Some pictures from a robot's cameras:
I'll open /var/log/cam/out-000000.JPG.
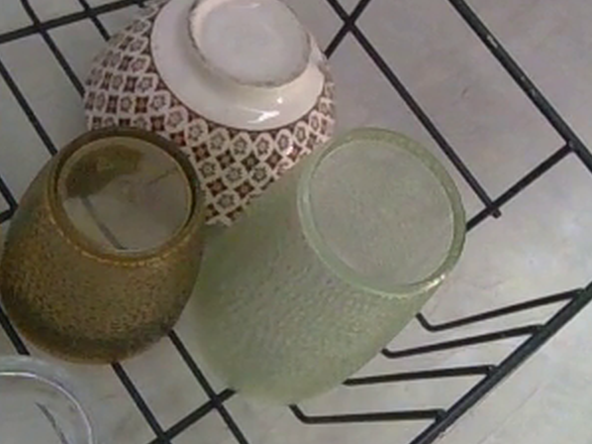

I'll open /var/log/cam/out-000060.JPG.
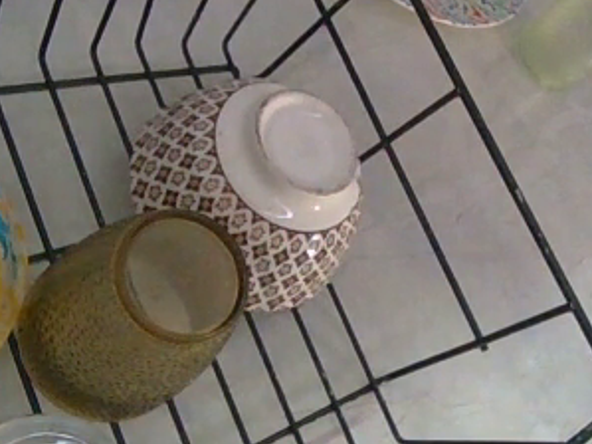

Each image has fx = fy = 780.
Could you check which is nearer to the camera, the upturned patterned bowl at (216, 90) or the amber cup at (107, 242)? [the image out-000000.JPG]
The amber cup is in front.
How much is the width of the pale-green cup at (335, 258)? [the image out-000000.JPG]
It measures about 6.7 cm.
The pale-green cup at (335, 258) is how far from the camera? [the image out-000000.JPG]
Its depth is about 23.2 cm.
